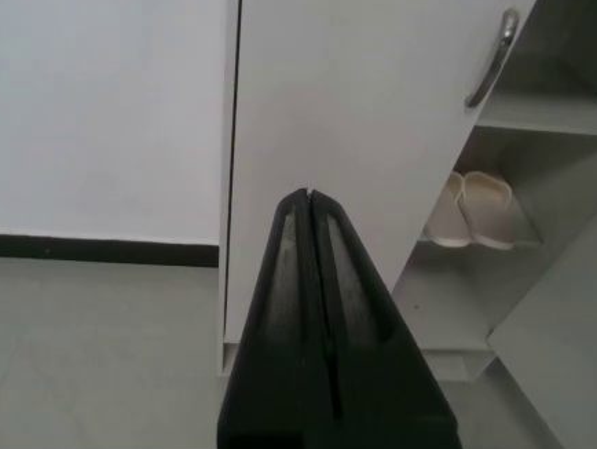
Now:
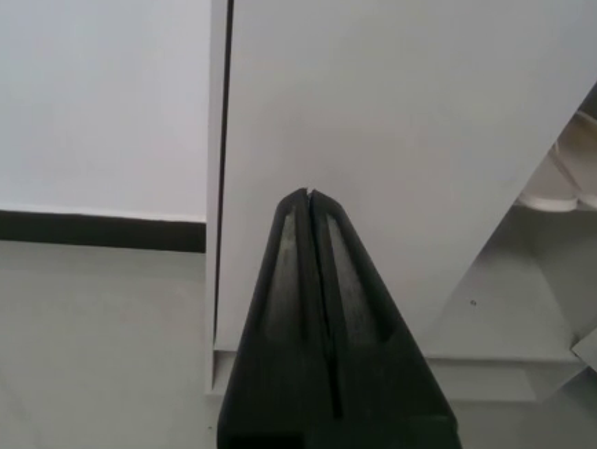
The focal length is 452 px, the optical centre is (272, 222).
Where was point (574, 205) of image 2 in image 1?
[468, 242]
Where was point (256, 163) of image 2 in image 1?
[255, 233]
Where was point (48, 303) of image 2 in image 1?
[98, 309]
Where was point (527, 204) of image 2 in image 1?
[435, 241]
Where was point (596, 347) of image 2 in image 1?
[498, 340]
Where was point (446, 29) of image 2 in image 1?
[357, 169]
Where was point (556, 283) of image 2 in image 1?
[479, 290]
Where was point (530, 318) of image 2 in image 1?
[457, 317]
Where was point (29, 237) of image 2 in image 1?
[79, 257]
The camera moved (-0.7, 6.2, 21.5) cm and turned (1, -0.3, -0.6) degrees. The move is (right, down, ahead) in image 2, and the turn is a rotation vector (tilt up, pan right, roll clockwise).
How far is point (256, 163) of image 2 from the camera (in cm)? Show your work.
In image 1: (255, 233)
Lens distortion: small
With the camera's turn undone = (255, 233) rotated by (-1, 0.3, 0.6) degrees = (257, 241)
Parallax in y = 241 - 163 = 78 px
Pixels from centre = 241 - 222 = 19 px
Depth = (focal length * move down - pixels from centre * move ahead) / parallax = (452 * 6.2 - 19 * 21.5) / 78 = (2802.4 - 408.5) / 78 = 2393.9 / 78 = 30.7 cm
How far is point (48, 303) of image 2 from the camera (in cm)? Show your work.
In image 1: (98, 309)
Lens distortion: small
With the camera's turn undone = (98, 309) rotated by (-1, 0.3, 0.6) degrees = (99, 315)
Parallax in x = 99 - 48 = 51 px
Pixels from centre = 99 - 272 = -173 px
Depth = (focal length * move right - pixels from centre * move ahead) / parallax = (452 * (-0.7) - (-173) * 21.5) / 51 = (-316.4 - (-3719.5)) / 51 = 3403.1 / 51 = 66.7 cm
